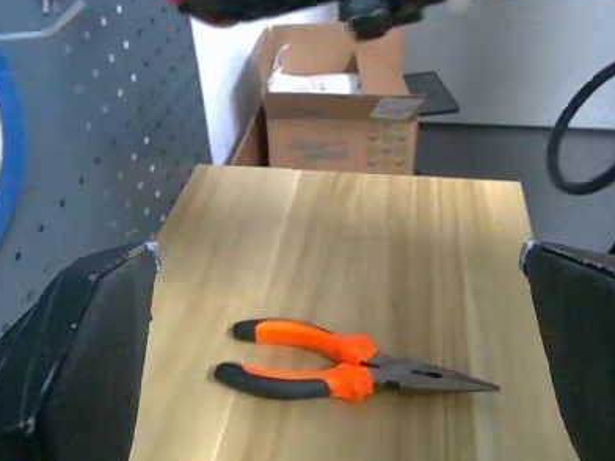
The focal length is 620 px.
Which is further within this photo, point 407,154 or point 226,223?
point 407,154

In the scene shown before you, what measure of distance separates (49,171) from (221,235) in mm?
179

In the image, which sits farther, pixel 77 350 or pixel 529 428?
pixel 529 428

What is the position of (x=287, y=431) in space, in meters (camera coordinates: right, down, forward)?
(-0.011, 0.112, 0.347)

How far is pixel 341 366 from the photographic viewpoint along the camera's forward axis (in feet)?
1.200

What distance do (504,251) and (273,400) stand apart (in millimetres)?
213

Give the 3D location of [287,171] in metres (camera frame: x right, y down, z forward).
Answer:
(-0.018, -0.054, 0.563)

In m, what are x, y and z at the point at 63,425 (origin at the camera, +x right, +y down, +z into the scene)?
(-0.026, 0.021, 0.066)

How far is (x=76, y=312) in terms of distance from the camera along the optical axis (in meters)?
0.073

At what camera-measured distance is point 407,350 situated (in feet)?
1.285

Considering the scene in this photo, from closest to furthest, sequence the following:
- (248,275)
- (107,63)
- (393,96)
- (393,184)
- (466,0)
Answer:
(466,0)
(107,63)
(248,275)
(393,184)
(393,96)

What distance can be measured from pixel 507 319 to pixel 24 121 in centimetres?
31.3

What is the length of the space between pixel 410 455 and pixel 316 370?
0.075 meters

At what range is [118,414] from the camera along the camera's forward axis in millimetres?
82

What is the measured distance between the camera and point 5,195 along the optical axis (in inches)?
10.88

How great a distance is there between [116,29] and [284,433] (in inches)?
10.70

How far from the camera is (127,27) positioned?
41.1 cm

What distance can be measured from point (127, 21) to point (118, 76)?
0.135 feet

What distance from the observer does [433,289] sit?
43.5 centimetres

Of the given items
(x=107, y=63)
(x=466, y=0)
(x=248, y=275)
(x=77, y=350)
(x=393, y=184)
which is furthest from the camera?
(x=393, y=184)

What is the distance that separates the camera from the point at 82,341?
71 millimetres

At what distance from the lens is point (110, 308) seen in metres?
0.081

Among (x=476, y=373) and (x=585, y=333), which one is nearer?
(x=585, y=333)
